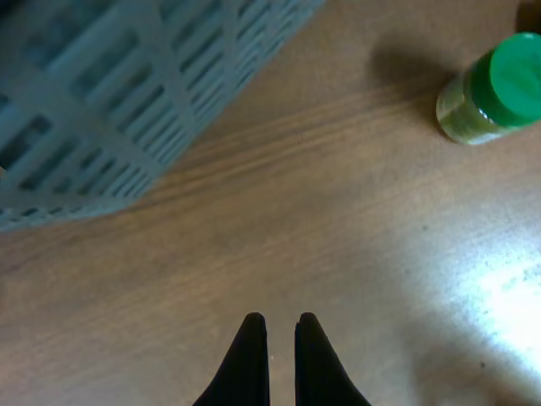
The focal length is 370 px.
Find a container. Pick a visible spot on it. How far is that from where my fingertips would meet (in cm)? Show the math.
Where the fingertips would meet: pixel (293, 333), depth ≈ 9.5 cm
Container: pixel (511, 90), depth ≈ 26.5 cm
Ahead = object depth - fingertip depth = 26.5 - 9.5 = 17.0 cm
Right of the fingertips ≈ 15.7 cm
Down from the fingertips ≈ -11.6 cm
Straight-line distance = sqrt(ahead^2 + right^2 + down^2) = sqrt(17.0^2 + 15.7^2 + (-11.6)^2) = 25.9 cm
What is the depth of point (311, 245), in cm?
32.4
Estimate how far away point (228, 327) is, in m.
0.310
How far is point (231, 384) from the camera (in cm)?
6.0
